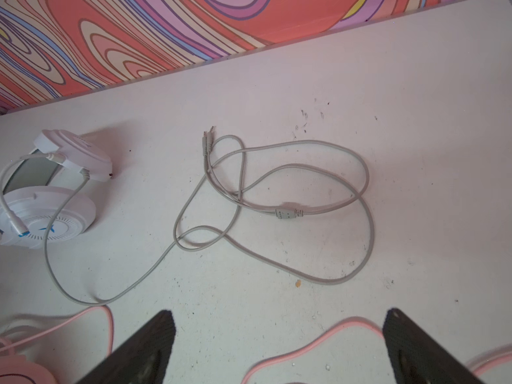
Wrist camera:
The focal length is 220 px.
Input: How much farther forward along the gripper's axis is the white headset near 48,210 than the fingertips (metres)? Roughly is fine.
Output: The white headset near 48,210 is 0.19 m ahead.
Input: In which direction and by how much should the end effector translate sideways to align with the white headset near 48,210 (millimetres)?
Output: About 299 mm to the left, I think.
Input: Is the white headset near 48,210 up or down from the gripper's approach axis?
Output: Move the gripper down.
